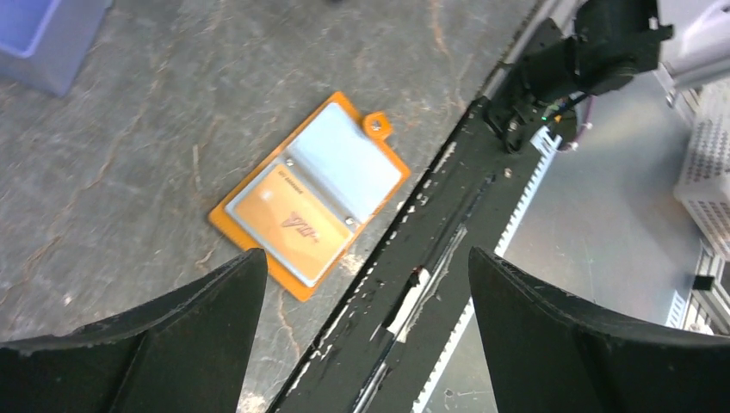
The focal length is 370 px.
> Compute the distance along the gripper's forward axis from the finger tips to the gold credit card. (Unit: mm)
It's 101 mm.
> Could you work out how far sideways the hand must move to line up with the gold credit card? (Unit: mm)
From here, 60 mm left.
